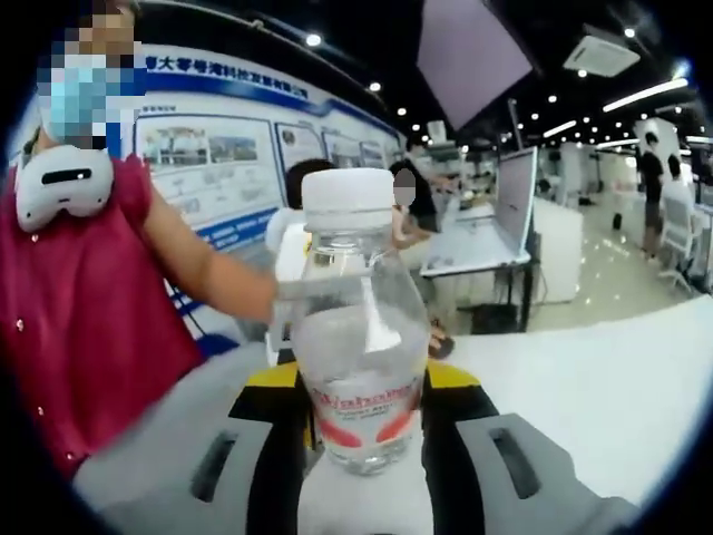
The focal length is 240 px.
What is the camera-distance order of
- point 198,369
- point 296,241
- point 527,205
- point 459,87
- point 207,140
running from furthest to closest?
1. point 207,140
2. point 459,87
3. point 527,205
4. point 198,369
5. point 296,241

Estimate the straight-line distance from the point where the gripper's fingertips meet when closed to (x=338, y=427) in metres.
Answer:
0.055

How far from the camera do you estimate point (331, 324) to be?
71mm

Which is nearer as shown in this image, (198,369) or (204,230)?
(198,369)

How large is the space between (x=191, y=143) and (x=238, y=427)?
1608 millimetres

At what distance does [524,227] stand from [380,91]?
3869 millimetres

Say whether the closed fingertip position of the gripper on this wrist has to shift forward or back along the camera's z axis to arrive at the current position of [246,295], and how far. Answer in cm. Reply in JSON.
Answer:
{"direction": "forward", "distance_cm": 19.4}

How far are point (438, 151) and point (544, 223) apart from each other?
3.354 metres

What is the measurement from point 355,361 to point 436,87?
95.7cm

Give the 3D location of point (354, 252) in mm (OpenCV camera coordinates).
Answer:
(-2, -3, 74)

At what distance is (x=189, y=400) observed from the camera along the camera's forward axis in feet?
0.651

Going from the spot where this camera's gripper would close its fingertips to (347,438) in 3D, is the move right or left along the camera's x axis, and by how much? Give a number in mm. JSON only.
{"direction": "left", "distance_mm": 17}

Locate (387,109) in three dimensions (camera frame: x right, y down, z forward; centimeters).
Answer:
(49.6, -292.3, 382.5)

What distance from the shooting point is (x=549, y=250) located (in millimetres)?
1383

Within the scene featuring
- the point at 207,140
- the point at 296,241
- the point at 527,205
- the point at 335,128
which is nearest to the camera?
the point at 296,241

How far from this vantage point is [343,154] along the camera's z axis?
2.802 metres

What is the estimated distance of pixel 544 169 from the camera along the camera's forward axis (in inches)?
130.35

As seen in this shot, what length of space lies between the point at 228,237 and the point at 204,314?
52.3 centimetres

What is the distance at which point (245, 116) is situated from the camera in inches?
55.62

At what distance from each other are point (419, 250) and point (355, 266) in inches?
60.48

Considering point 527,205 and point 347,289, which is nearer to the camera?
point 347,289

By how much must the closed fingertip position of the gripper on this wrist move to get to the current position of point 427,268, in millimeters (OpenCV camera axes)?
(148, -43, 428)

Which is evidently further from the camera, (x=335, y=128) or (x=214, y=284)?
(x=335, y=128)

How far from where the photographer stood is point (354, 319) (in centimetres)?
7.2

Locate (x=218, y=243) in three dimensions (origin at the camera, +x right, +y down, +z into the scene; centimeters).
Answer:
(-90.0, -12.2, 130.3)

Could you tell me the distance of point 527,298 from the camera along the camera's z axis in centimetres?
63.6

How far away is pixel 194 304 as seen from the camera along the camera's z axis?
1.117m
